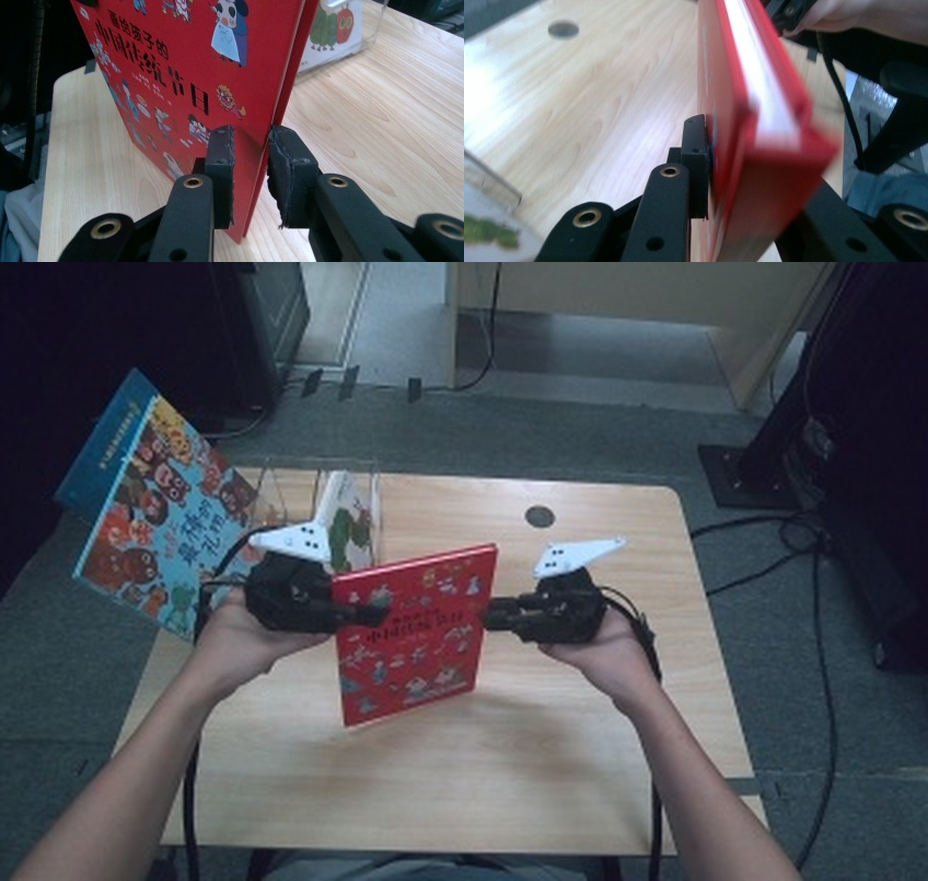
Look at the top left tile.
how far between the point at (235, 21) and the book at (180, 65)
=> 2.0 inches
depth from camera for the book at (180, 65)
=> 4.7 inches
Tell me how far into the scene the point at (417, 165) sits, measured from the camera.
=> 9.3 inches
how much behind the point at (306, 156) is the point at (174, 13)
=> 0.8 inches
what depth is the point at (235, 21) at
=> 3.0 inches
